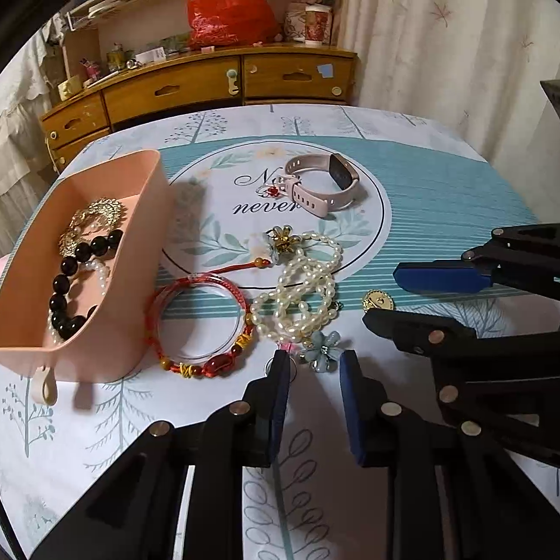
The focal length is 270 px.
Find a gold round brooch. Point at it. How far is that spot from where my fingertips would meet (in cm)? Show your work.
Where the fingertips would meet: at (309, 361), depth: about 13.1 cm
Gold round brooch: at (379, 300), depth: about 15.4 cm
Ahead = object depth - fingertip depth = 15.4 - 13.1 = 2.3 cm
Right of the fingertips: about 4.1 cm
Down from the fingertips: about -3.0 cm
Distance = sqrt(ahead^2 + right^2 + down^2) = sqrt(2.3^2 + 4.1^2 + (-3.0)^2) = 5.6 cm
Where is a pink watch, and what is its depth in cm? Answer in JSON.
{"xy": [325, 183], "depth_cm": 21.8}
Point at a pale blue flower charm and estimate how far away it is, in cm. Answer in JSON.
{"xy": [323, 351], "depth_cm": 13.4}
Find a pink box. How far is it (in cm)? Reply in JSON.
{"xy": [110, 328], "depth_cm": 9.6}
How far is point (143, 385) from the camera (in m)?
0.117
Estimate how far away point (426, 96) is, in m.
0.401
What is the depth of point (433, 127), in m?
0.353
